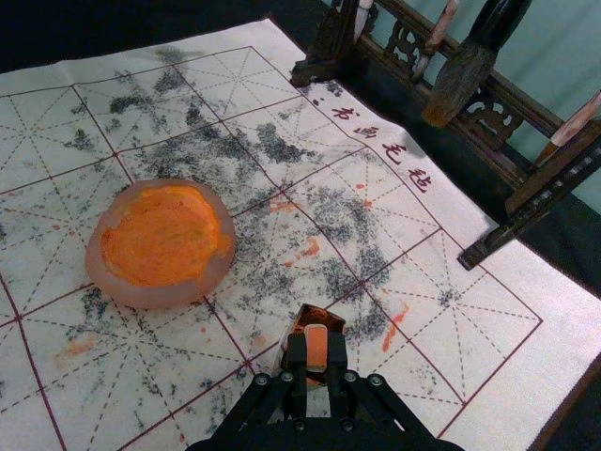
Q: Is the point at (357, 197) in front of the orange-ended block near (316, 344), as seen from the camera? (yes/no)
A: no
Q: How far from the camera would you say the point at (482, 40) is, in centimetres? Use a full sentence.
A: The camera sees the point at (482, 40) at a depth of 24.1 cm.
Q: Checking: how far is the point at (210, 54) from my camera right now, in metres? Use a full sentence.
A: The point at (210, 54) appears at a camera distance of 0.401 m.
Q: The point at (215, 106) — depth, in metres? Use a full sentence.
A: In camera coordinates, the point at (215, 106) has a depth of 0.354 m.
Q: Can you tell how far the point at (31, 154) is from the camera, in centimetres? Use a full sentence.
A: The camera sees the point at (31, 154) at a depth of 28.5 cm.
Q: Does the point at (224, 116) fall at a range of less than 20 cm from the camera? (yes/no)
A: no
